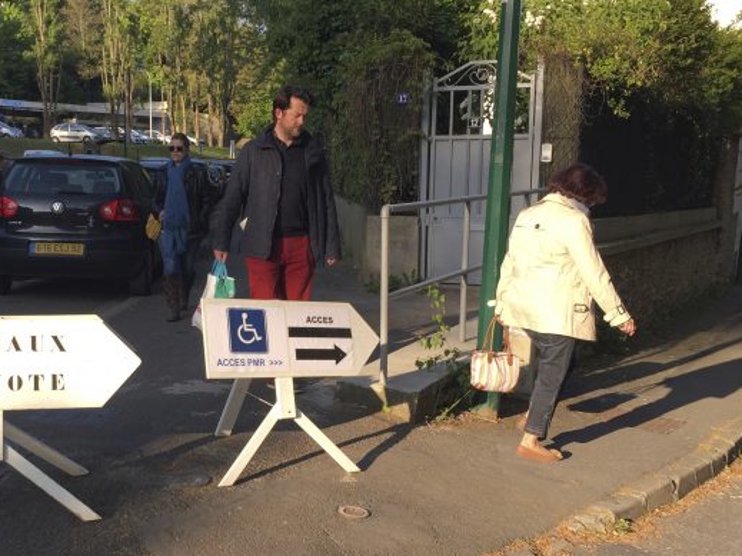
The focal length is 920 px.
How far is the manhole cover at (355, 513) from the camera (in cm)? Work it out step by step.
Opposite edges: (337, 512), (369, 512)
Physical size: about 16.4 cm
Size in pixels = 369 - 337 = 32 px
Distance = focal length * physical size / size in pixels = 920 * 16.4 / 32 = 471.5 cm
